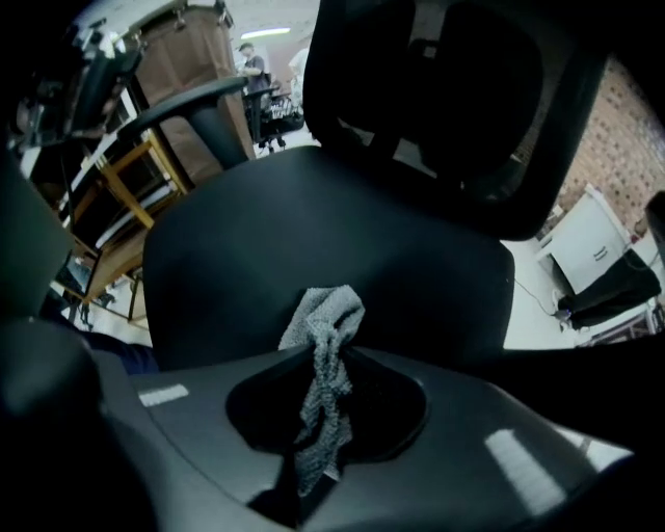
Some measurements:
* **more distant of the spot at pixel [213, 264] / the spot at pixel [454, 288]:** spot at pixel [213, 264]
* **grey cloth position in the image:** [324, 329]
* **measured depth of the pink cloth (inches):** pink cloth not visible
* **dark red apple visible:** no
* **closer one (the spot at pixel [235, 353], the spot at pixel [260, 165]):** spot at pixel [235, 353]
